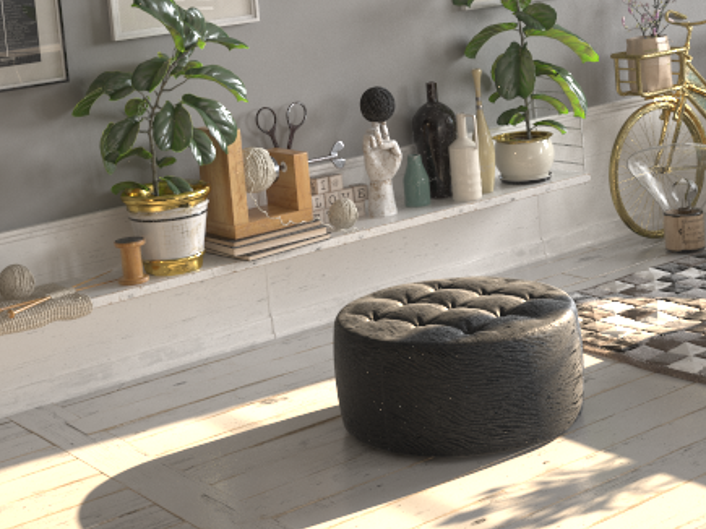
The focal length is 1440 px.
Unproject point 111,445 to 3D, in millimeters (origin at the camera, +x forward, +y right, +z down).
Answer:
(4430, -724, 533)

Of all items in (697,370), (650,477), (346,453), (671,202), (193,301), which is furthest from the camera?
(671,202)

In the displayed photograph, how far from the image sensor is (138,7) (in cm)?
435

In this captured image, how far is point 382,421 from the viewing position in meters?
4.10

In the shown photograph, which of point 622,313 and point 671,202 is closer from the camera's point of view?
point 622,313

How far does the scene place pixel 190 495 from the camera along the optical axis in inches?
158

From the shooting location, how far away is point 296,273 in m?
5.40

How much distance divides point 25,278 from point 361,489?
1340 millimetres

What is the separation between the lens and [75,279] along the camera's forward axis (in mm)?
4831

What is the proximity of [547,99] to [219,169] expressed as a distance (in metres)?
1.52

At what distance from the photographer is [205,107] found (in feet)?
15.5

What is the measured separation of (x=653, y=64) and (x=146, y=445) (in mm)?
2855

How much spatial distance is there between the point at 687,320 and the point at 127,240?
6.38ft

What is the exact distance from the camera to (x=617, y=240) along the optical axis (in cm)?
633

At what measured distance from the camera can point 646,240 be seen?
627 cm

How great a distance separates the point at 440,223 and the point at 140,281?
1.52 m

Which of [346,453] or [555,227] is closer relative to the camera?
[346,453]

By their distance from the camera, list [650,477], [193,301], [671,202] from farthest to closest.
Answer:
[671,202]
[193,301]
[650,477]

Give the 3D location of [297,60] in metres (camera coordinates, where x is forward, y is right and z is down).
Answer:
(5.27, -0.20, -0.75)

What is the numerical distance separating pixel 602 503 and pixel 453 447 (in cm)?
48

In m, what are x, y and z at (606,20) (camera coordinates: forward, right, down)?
(6.20, 1.11, -1.06)

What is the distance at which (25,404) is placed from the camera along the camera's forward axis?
4815 millimetres

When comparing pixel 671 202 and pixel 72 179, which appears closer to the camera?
pixel 72 179
